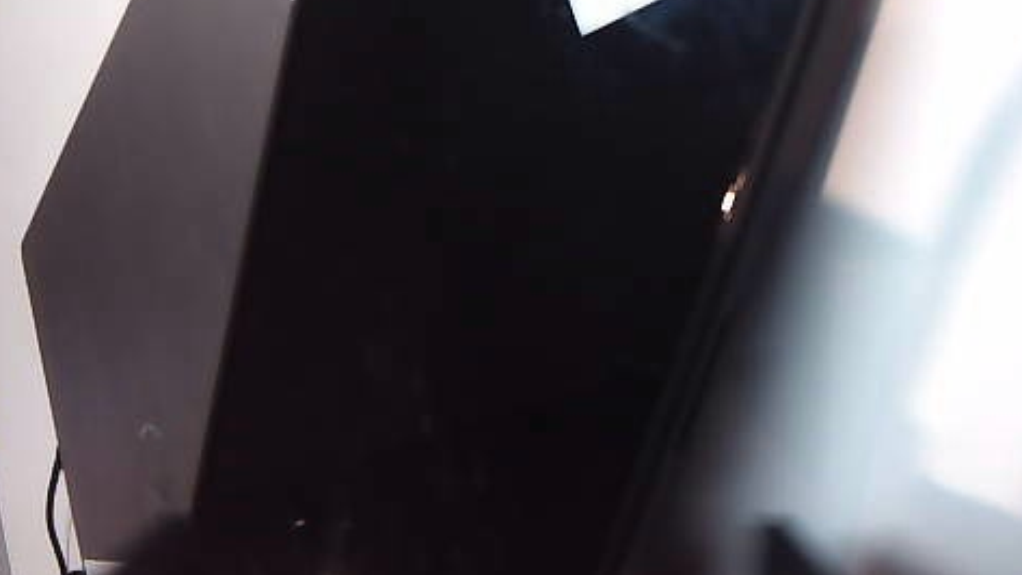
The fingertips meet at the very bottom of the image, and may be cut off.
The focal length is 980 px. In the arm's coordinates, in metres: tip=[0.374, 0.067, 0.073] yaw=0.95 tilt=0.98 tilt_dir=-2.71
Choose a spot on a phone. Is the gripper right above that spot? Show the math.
Phone: pixel (521, 217)
Going straight down, the gripper lands at: (646, 496)
Gap right in the picture ≈ -0.020 m
Gap up in the picture ≈ 0.028 m
Picture right, in the arm's axes = (cos(yaw), sin(yaw)) = (cos(0.95), sin(0.95)) = (0.582, 0.813)
Picture up, in the arm's axes = (-sin(yaw), cos(yaw)) = (-0.813, 0.582)
Move = gap right · picture right + gap up · picture up = -0.020 · (0.582, 0.813) + 0.028 · (-0.813, 0.582) = (-0.034, 0.000) m
Target = tip + move = (0.374, 0.067) + (-0.034, 0.000) = (0.340, 0.067) m
Length of the move = √((-0.034)² + 0.000²) = 0.034 m
Lined up (within 0.02 m)? 0.034 ≥ 0.02, so no
